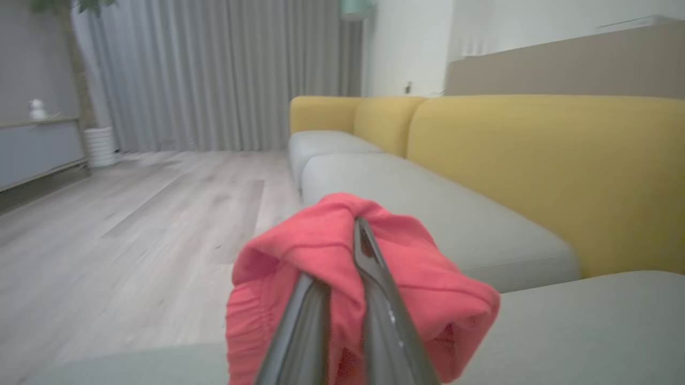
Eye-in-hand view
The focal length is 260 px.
the surface at (219, 124) distance from lens = 3.21 m
farther object (the surface at (279, 100) | the surface at (534, 229)) = the surface at (279, 100)
the surface at (111, 137) camera depth = 2.42 m
distance between the surface at (219, 124) and the surface at (165, 230) = 2.29 m
